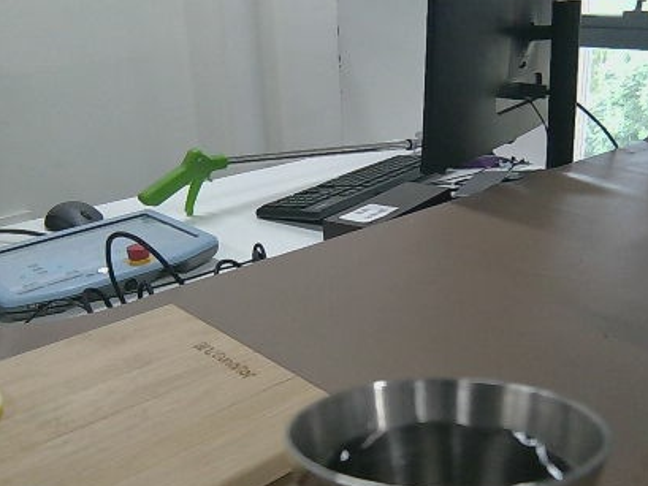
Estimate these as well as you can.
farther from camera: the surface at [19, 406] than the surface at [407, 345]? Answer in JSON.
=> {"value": false}
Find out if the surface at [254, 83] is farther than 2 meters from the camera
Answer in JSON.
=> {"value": true}
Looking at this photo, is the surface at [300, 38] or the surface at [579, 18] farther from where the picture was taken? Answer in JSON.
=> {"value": "surface at [300, 38]"}
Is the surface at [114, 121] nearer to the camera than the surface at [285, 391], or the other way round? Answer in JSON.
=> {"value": "surface at [285, 391]"}
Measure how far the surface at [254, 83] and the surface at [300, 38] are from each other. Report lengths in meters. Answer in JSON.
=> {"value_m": 0.264}
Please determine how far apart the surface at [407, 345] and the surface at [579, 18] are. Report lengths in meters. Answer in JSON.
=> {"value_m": 0.687}
